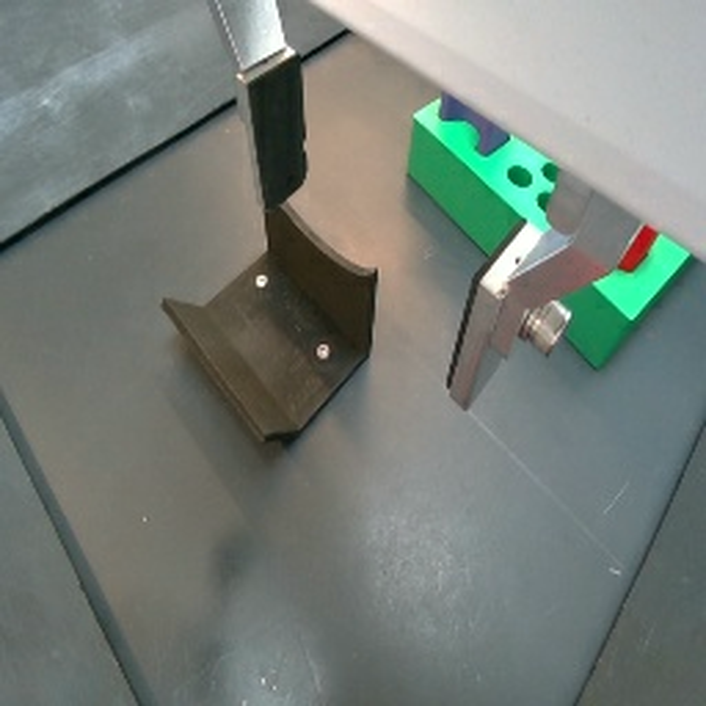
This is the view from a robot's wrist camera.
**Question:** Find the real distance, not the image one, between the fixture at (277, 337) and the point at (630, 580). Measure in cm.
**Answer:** About 27.4 centimeters.

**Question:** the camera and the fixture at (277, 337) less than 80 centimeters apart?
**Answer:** Yes.

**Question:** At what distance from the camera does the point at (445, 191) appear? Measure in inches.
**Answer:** About 16.0 inches.

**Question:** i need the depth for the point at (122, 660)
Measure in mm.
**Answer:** About 251 millimeters.

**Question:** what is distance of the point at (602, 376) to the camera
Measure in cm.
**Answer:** About 34.0 centimeters.

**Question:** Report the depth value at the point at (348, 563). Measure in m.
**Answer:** About 0.277 meters.

